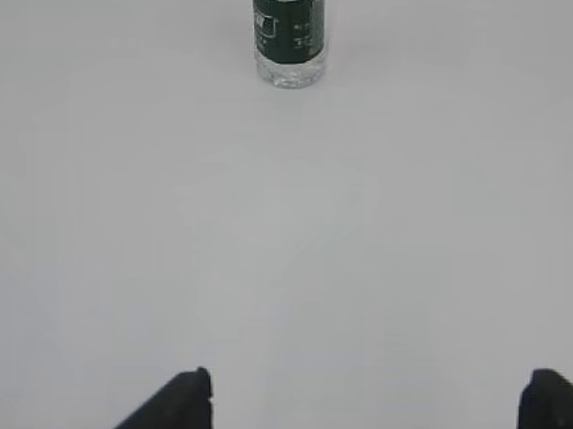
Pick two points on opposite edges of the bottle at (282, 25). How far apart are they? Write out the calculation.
Real size ≈ 5.3 cm
Edges: (254, 25), (323, 25)
Size in pixels = 323 - 254 = 69 px
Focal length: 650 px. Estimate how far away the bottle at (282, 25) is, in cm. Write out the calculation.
Depth = focal length · real size / size in pixels = 650 · 5.3 / 69 = 49.9 cm
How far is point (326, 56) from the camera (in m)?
0.56
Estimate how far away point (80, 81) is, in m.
0.52
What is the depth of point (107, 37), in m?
0.55
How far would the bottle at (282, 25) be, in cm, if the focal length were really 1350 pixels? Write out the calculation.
Depth = focal length · real size / size in pixels = 1350 · 5.3 / 69 = 103.7 cm
